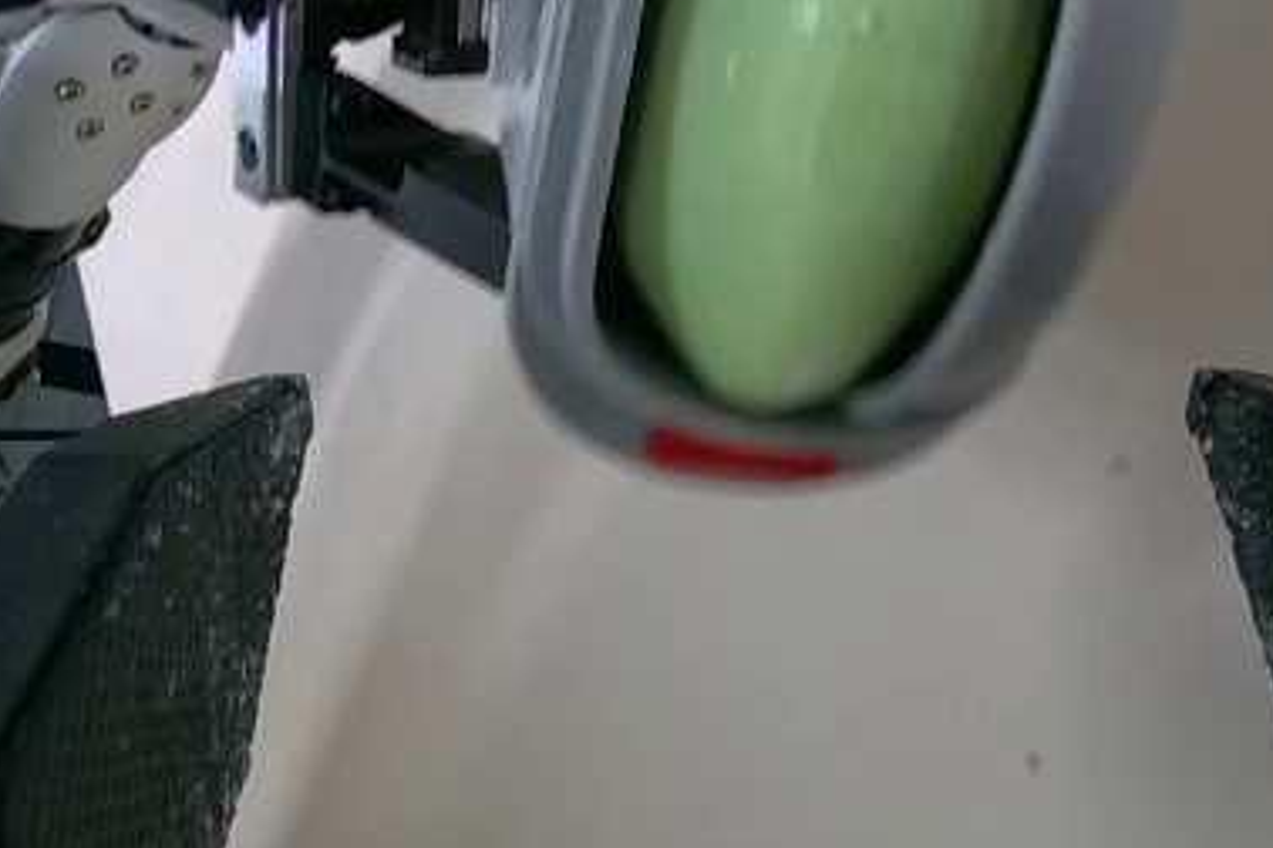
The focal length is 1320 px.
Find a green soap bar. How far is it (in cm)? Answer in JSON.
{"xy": [846, 18], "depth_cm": 7.1}
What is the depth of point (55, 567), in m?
0.065
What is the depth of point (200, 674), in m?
0.078
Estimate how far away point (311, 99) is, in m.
0.171
